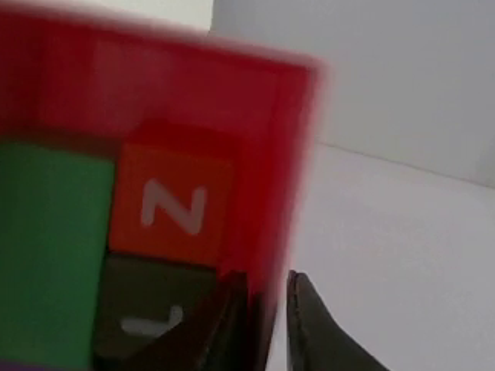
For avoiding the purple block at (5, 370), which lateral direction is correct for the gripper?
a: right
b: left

a: right

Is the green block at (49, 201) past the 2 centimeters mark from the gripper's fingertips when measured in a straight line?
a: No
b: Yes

b: Yes

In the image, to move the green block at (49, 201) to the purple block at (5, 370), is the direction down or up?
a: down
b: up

a: down

